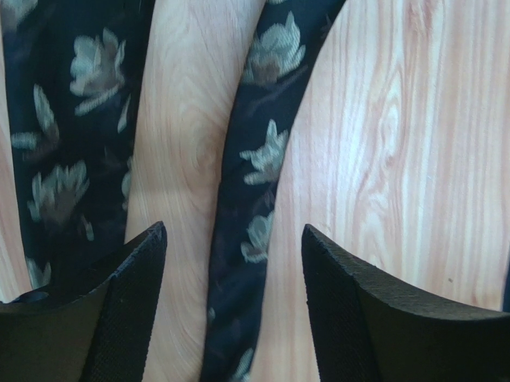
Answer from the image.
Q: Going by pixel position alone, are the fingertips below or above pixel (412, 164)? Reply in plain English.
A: In the photo, the fingertips are below pixel (412, 164).
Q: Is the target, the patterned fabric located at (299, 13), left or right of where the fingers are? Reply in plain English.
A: Right!
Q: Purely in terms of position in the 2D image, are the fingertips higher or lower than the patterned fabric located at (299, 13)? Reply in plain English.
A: The fingertips are lower in the 2D image.
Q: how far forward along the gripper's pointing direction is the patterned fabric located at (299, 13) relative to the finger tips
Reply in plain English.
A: Around 7.3 cm to go.
